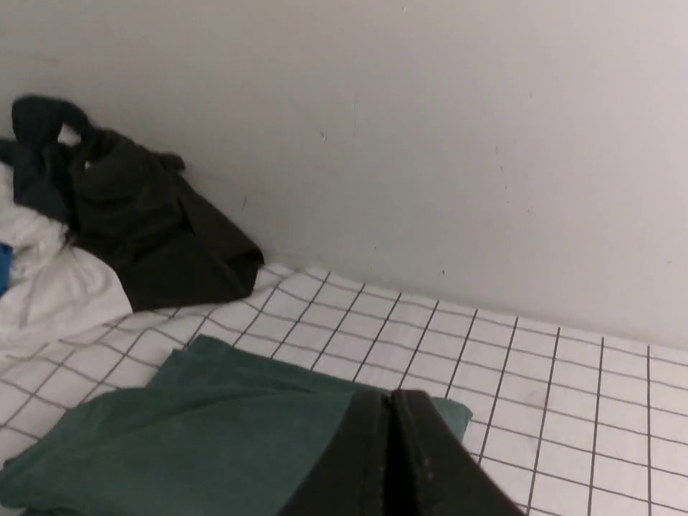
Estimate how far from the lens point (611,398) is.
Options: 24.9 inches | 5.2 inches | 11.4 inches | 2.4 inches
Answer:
24.9 inches
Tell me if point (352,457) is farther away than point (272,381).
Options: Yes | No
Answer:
No
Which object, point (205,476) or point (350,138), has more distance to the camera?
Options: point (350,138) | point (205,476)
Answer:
point (350,138)
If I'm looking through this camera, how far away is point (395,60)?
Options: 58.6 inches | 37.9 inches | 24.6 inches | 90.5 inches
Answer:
24.6 inches
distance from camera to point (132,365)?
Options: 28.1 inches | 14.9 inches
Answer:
28.1 inches
